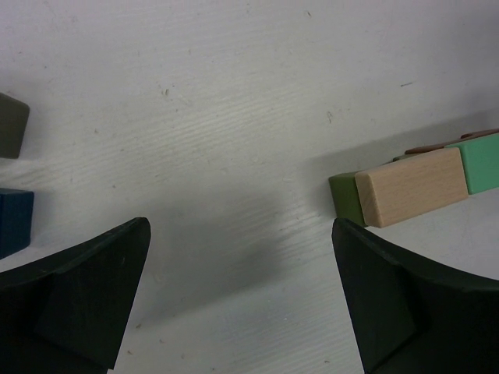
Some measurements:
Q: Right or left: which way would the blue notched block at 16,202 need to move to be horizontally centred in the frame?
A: right
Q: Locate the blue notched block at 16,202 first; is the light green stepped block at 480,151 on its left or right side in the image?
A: right
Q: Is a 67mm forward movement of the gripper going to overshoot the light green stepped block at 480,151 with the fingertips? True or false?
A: true
